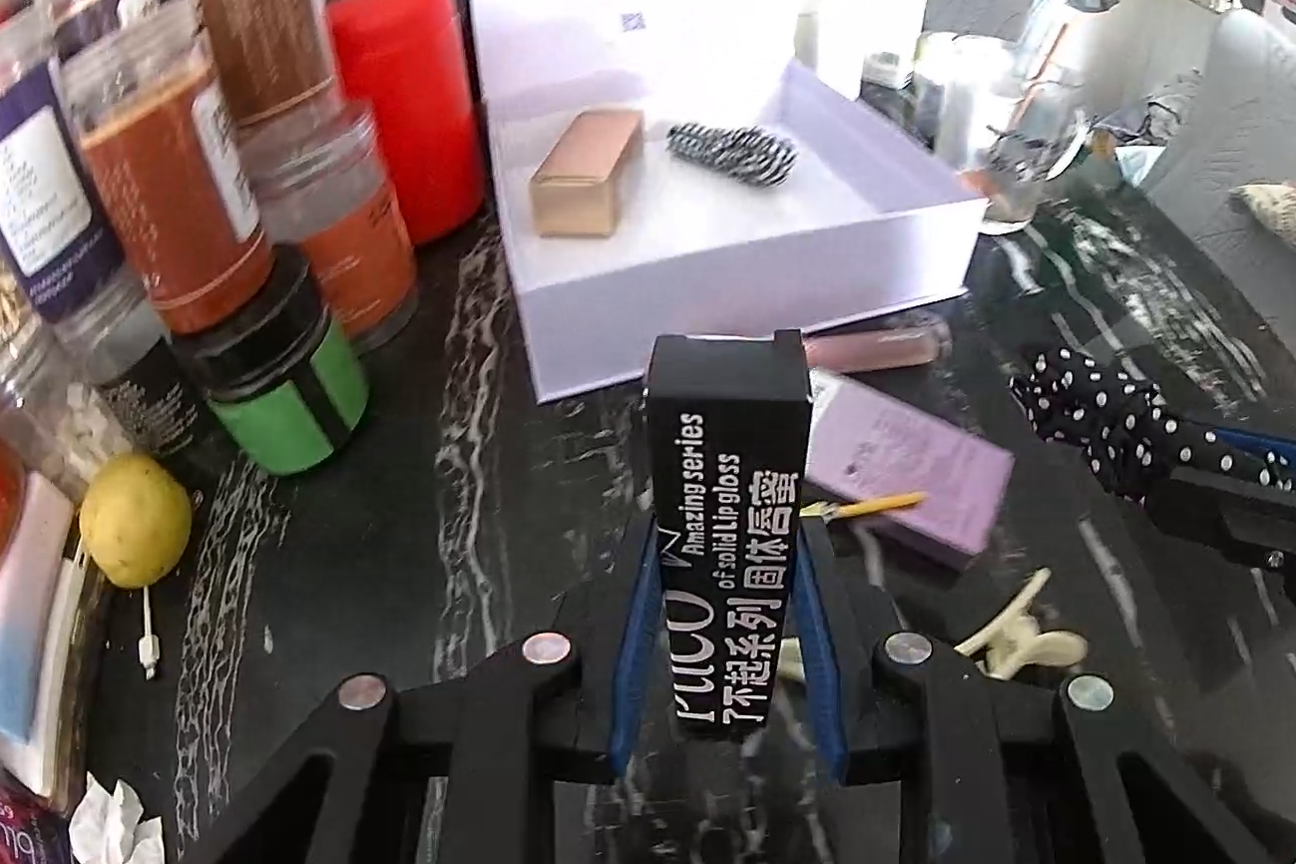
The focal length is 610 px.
Prompt: Not the length, the width: how wide is the tall black lip-gloss box?
Response: 25 mm

Prompt: How far is the red canister at (398, 37) from where the picture was taken?
Response: 249 mm

Prompt: What's the camera depth reading for the tall black lip-gloss box?
Response: 90 mm

